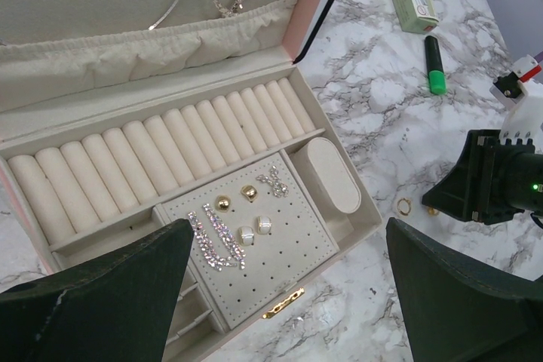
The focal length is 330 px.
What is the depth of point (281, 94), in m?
0.30
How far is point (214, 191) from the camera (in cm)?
24.0
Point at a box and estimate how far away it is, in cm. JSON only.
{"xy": [55, 105], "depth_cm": 20.1}
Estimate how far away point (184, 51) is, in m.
0.22
